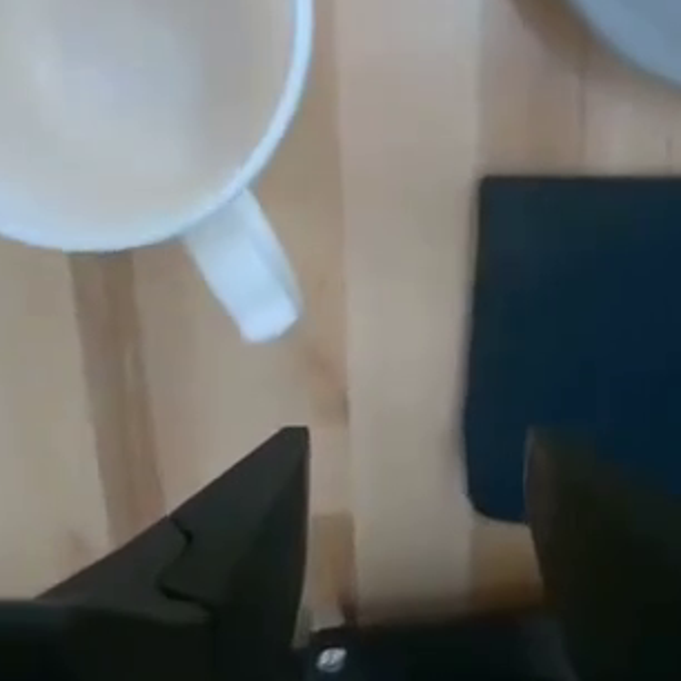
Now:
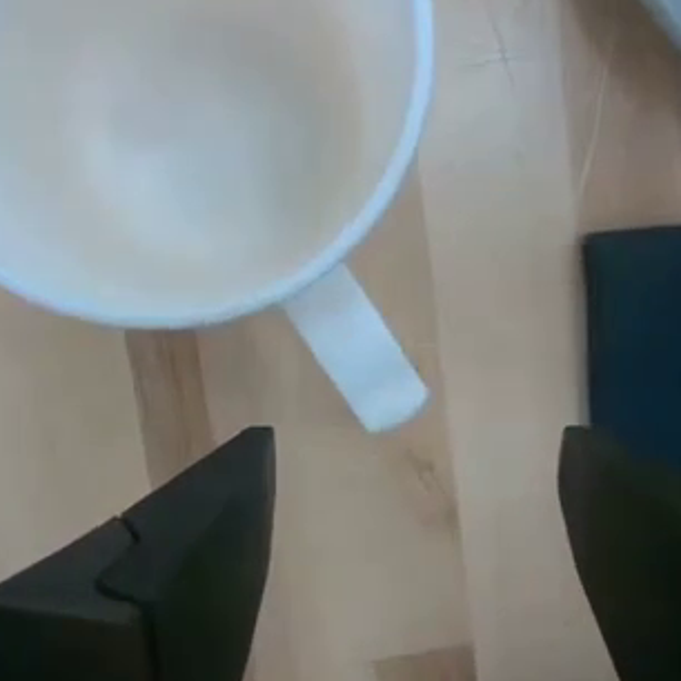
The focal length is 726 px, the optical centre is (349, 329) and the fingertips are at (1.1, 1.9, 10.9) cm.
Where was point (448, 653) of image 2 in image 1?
[331, 522]
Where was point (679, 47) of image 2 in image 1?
[580, 17]
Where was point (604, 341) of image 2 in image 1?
[490, 272]
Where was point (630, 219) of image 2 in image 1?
[527, 160]
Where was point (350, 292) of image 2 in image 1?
[245, 221]
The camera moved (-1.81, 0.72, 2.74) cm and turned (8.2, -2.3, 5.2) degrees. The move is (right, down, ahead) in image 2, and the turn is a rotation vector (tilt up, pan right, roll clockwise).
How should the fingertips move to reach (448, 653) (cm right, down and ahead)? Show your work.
Match in image 1: (331, 522)
Lens distortion: small
Without the rotation = (331, 522) rotated by (-8.2, 2.3, -5.2) degrees = (383, 638)
Shift in x = 383 - 448 = -65 px
Pixels from centre = 383 - 349 = 34 px
Depth = (focal length * move right - pixels from centre * move ahead) / shift = (726 * (-1.81) - 34 * 2.74) / (-65) = (-1314.06 - 93.16) / (-65) = -1407.22 / (-65) = 21.6 cm
Right of the camera = (x - centre x) * depth / focal length = (448 - 349) * 21.6 / 726 = 2.9 cm
Down from the camera = (y - centre y) * depth / focal length = (653 - 329) * 21.6 / 726 = 9.6 cm
Offset = (right, down, depth) - fingertips = (2.9, 9.6, 21.6) - (1.1, 1.9, 10.9) = (1.8, 7.7, 10.7) cm
Between the fingers? no
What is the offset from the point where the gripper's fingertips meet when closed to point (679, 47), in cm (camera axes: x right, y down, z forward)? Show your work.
Match in image 1: (580, 17)
Lens distortion: small
Without the rotation = (580, 17) rotated by (-8.2, 2.3, -5.2) degrees = (576, 111)
Shift in x = 576 - 679 = -103 px
Pixels from centre = 576 - 349 = 227 px
Depth = (focal length * move right - pixels from centre * move ahead) / shift = (726 * (-1.81) - 227 * 2.74) / (-103) = (-1314.06 - 621.98) / (-103) = -1936.04 / (-103) = 18.8 cm
Right of the camera = (x - centre x) * depth / focal length = (679 - 349) * 18.8 / 726 = 8.5 cm
Down from the camera = (y - centre y) * depth / focal length = (47 - 329) * 18.8 / 726 = -7.3 cm
Offset = (right, down, depth) - fingertips = (8.5, -7.3, 18.8) - (1.1, 1.9, 10.9) = (7.4, -9.2, 7.9) cm
Between the fingers? no
